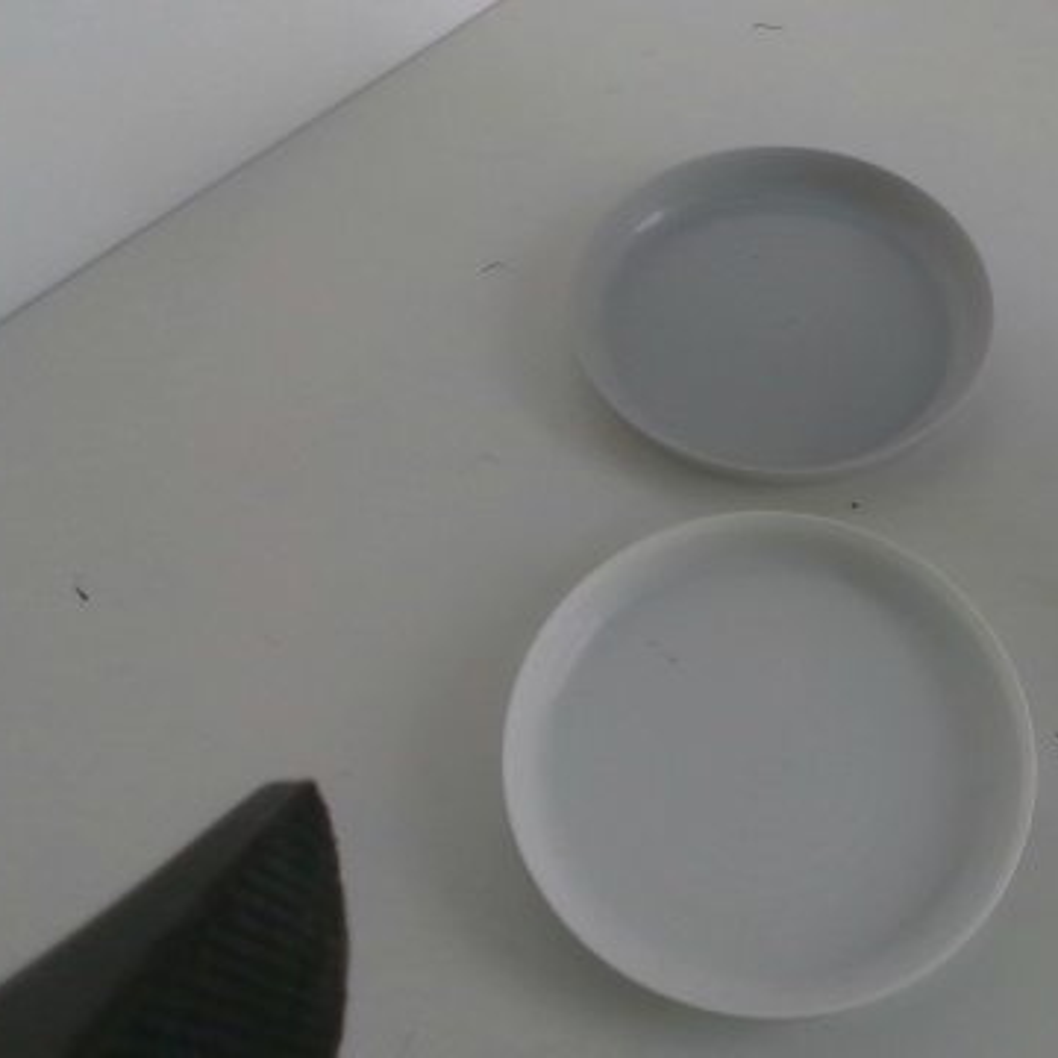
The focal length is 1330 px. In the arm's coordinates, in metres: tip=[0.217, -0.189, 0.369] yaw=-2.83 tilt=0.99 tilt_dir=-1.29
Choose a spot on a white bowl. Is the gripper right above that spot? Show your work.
White bowl: at (771, 753)
Spot straight below the gripper: below the picture
Gap right in the picture ≈ 0.030 m
Gap up in the picture ≈ 0.173 m
Picture right, in the arm's axes = (cos(yaw), sin(yaw)) = (cos(-2.83), sin(-2.83)) = (-0.952, -0.307)
Picture up, in the arm's axes = (-sin(yaw), cos(yaw)) = (0.307, -0.952)
Move = gap right · picture right + gap up · picture up = 0.030 · (-0.952, -0.307) + 0.173 · (0.307, -0.952) = (0.025, -0.174) m
New position = tip + move = (0.217, -0.189) + (0.025, -0.174) = (0.242, -0.363) m
Distance to move = √(0.025² + (-0.174)²) = 0.176 m
Lined up (within 0.02 m)? 0.176 ≥ 0.02, so no
